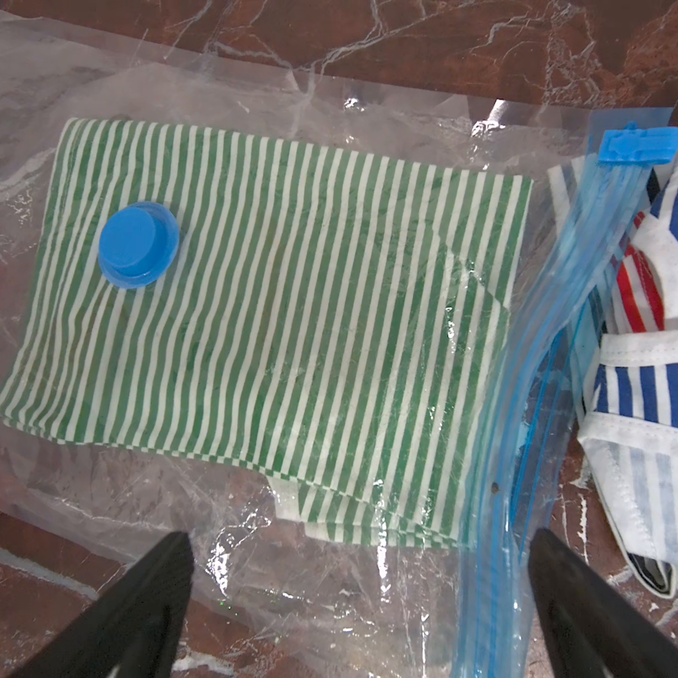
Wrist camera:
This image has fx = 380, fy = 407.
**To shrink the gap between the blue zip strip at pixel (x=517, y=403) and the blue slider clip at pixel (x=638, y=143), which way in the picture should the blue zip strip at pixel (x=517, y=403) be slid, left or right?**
right

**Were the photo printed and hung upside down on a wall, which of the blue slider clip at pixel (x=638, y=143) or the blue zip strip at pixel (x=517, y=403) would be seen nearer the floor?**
the blue slider clip

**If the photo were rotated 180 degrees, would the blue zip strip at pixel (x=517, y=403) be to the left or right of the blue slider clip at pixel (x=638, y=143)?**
right

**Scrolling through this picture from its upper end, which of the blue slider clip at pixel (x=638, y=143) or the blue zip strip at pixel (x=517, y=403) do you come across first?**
the blue slider clip

